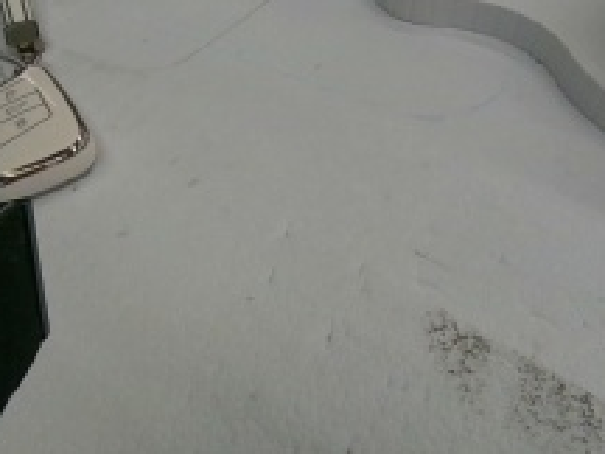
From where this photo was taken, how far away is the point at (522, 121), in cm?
24.6
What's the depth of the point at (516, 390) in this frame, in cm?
17.0
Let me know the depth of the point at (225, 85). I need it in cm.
26.4
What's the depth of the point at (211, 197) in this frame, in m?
0.218
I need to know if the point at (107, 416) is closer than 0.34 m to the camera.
Yes.
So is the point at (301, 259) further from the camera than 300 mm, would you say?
No.
